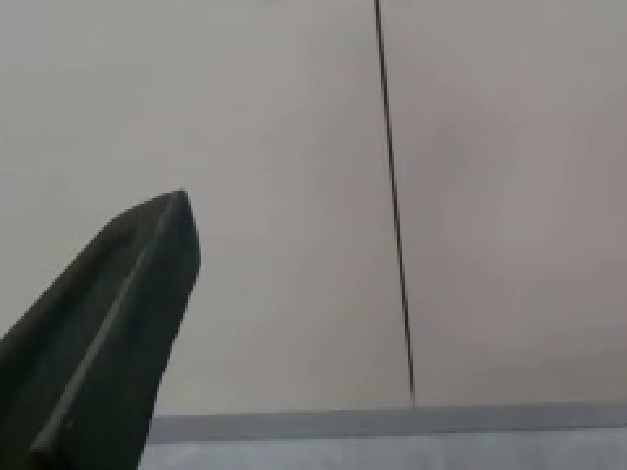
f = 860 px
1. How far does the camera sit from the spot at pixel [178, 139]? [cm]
60.8
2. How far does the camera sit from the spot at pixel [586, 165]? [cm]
59.6
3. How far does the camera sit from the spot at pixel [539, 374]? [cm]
75.0
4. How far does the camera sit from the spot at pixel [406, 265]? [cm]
67.3
